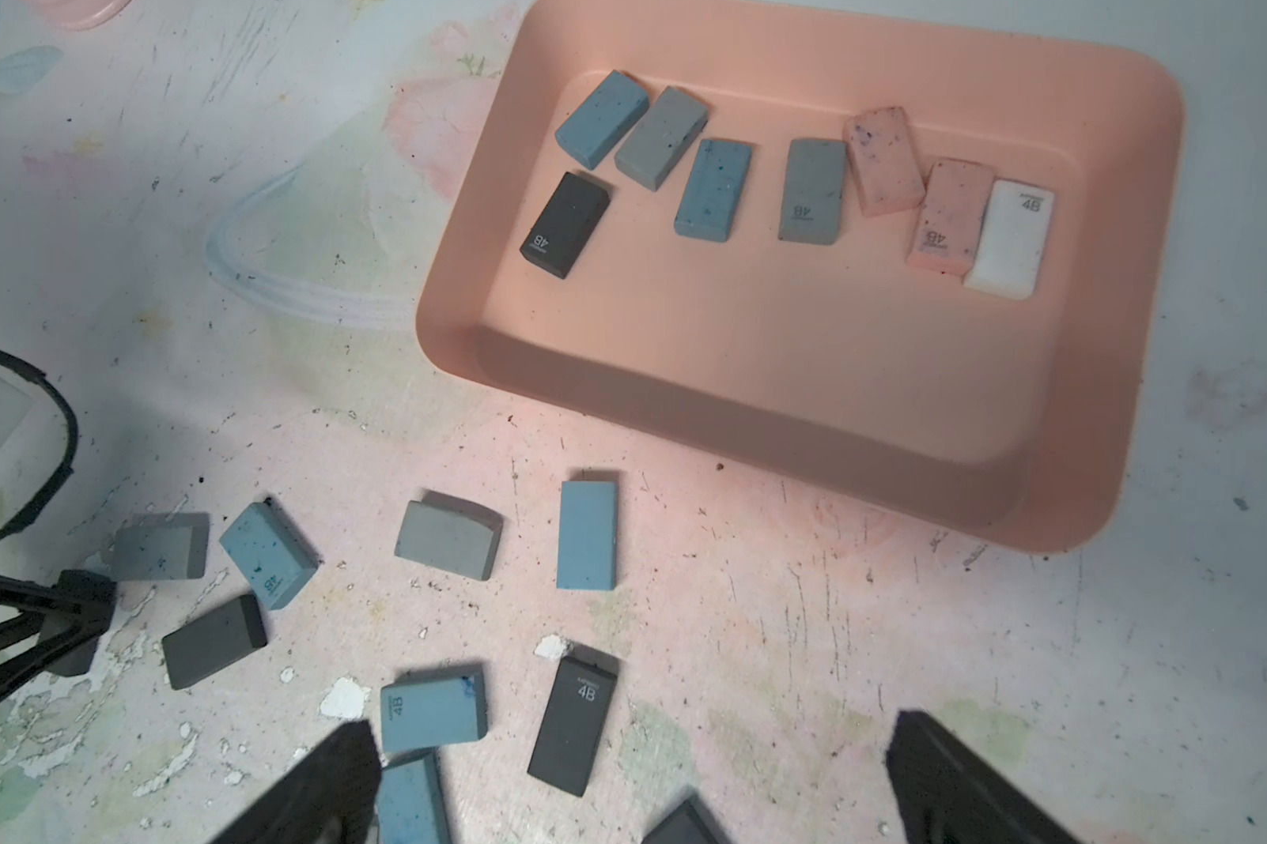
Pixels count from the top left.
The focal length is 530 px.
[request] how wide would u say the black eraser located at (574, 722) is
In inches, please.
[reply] Approximately 1.0 inches
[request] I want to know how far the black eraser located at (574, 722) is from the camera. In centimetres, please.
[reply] Approximately 22.1 centimetres
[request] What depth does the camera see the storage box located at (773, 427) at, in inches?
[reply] Approximately 9.5 inches
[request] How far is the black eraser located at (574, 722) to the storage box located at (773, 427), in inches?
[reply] Approximately 5.7 inches
